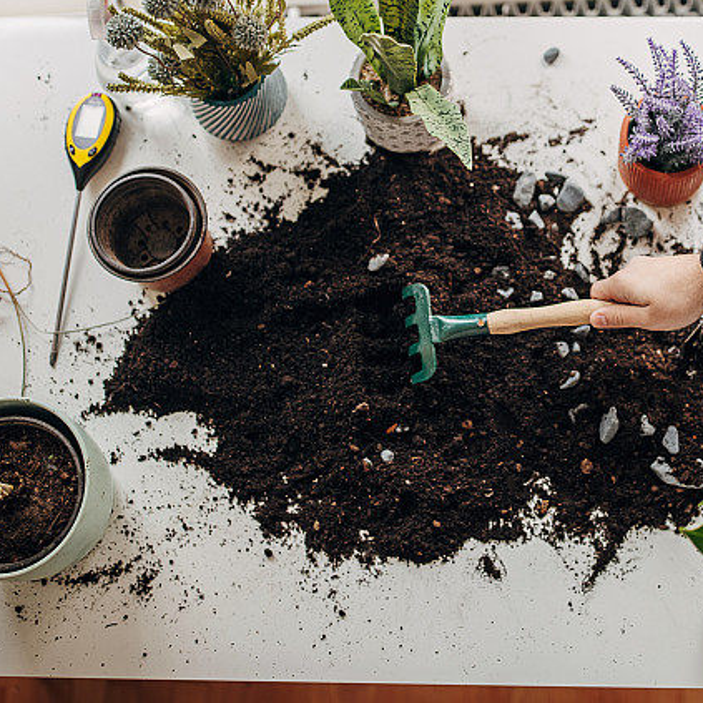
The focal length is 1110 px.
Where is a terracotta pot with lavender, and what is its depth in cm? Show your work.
Pixel: (673, 127)
Endpoints: (650, 205), (692, 50)
Apparent size = √((692 − 650)² + (205 − 50)²) = 161 px
True size ≈ 16.0 cm
Depth = focal length × true size / apparent size = 1110 × 16.0 / 161 = 110.3 cm
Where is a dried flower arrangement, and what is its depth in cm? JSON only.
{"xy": [206, 20], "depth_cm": 104.1}
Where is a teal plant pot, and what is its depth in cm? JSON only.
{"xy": [83, 507], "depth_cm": 103.3}
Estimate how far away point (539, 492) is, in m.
1.118
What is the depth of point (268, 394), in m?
1.144
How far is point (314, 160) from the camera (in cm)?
122.9
